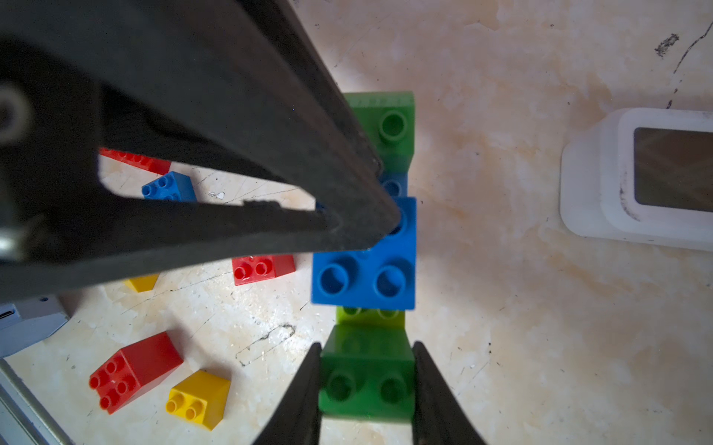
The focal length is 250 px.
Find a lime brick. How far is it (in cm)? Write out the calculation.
Pixel: (370, 315)
Endpoints: (336, 315), (404, 320)
Span in the image = sqrt((404 - 336)^2 + (320 - 315)^2) = 68 px
Physical span ≈ 2.9 cm
Depth = focal length * physical span / span in the image = 250 * 2.9 / 68 = 10.7 cm
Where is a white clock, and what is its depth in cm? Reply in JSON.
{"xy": [648, 177], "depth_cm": 14.8}
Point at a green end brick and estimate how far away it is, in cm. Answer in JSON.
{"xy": [367, 381], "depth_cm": 8.1}
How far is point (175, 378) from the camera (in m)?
0.217
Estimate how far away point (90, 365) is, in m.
0.228
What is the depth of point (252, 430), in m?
0.206
